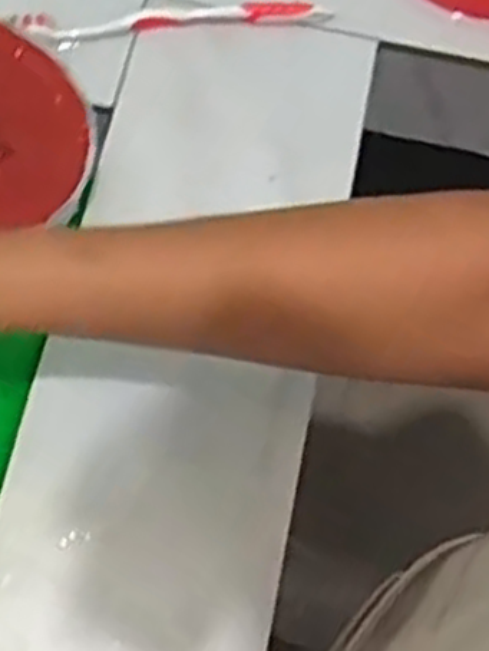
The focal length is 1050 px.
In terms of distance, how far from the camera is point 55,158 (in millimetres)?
475

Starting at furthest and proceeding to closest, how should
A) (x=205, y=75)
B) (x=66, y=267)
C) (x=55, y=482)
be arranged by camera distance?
(x=205, y=75) > (x=55, y=482) > (x=66, y=267)

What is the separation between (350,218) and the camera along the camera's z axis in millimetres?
371

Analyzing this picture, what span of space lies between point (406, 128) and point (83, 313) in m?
0.340

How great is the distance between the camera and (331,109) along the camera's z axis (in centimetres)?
55.2

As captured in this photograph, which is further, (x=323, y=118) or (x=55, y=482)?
(x=323, y=118)

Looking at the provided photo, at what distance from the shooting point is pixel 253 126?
546 millimetres

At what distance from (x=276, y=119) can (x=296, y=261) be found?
198 mm

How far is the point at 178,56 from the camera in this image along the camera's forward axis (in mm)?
544

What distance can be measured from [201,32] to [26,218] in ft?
0.524

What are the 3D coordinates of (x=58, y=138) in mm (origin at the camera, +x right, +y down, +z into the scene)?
(-87, -87, 479)

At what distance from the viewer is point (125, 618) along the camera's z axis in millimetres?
465

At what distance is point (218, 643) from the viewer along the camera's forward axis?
46.8cm

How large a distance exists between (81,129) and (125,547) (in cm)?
19.3

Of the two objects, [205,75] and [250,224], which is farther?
[205,75]

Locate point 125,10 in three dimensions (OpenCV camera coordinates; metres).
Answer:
(-0.066, -0.173, 0.564)

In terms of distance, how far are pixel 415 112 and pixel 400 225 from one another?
0.282 meters

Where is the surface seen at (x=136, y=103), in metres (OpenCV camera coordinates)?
(-0.056, -0.116, 0.538)

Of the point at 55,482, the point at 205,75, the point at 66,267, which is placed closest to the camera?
the point at 66,267

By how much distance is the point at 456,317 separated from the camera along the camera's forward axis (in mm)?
362

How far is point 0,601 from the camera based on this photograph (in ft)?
1.497

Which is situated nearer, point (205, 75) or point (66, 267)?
point (66, 267)

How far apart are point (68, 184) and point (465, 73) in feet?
0.792
